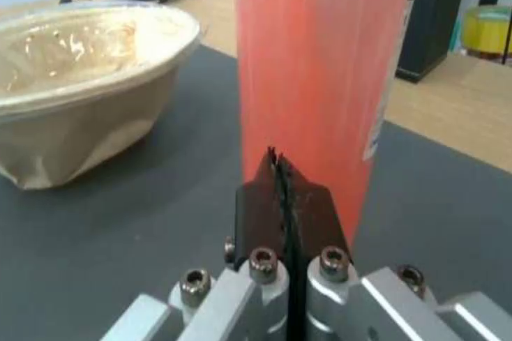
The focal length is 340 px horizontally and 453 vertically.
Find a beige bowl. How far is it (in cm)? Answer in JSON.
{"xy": [105, 55], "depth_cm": 32.1}
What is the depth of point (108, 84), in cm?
20.9
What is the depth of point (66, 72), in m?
0.306
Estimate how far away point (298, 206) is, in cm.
11.3
